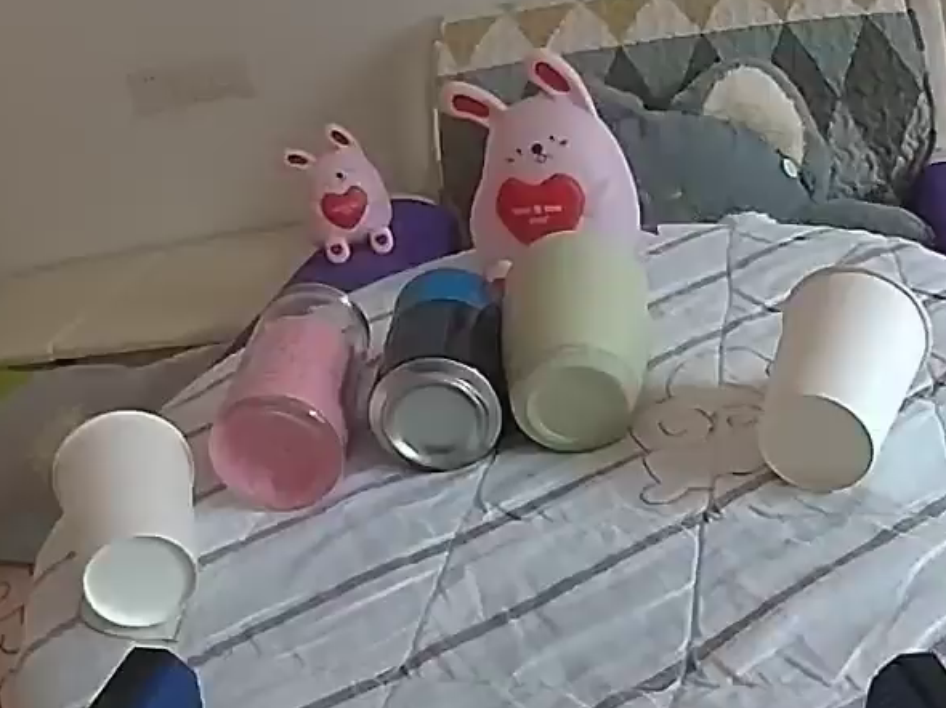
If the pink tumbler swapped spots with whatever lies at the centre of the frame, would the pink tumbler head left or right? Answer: Right.
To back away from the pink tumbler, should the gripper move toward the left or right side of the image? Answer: Right.
